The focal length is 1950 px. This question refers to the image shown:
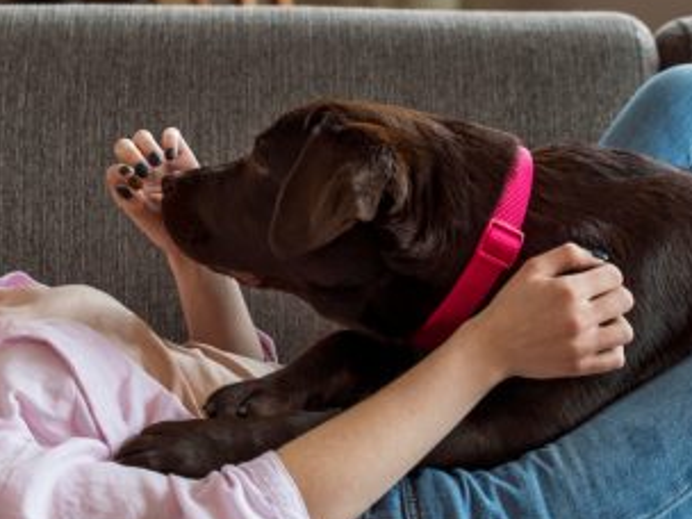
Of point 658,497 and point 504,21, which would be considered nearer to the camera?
point 658,497

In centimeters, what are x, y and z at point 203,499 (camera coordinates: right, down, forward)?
(-12, 21, 168)

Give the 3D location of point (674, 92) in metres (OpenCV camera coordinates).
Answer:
(0.39, -0.20, 2.34)

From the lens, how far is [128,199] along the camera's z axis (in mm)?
2128

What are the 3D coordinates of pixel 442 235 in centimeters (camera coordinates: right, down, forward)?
(9, -2, 187)

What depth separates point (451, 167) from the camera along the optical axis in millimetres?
1887

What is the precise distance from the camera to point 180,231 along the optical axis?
6.65 ft

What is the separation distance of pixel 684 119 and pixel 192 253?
0.65 meters

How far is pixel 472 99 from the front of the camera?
2.55 metres

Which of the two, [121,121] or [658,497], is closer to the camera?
[658,497]

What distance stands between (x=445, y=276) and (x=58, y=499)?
45cm

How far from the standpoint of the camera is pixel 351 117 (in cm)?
190

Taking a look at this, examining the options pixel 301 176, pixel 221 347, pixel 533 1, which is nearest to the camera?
pixel 301 176

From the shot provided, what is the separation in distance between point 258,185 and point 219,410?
233 millimetres

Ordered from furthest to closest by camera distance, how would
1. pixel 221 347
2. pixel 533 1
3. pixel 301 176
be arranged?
pixel 533 1, pixel 221 347, pixel 301 176

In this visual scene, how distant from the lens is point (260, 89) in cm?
250

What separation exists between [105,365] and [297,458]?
0.29 metres

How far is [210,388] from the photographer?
6.85 feet

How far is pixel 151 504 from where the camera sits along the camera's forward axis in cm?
169

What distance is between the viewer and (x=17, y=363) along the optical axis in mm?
1890

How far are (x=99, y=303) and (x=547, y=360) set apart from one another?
543 mm

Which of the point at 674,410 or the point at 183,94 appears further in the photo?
the point at 183,94

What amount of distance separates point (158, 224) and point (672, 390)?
1.96 feet
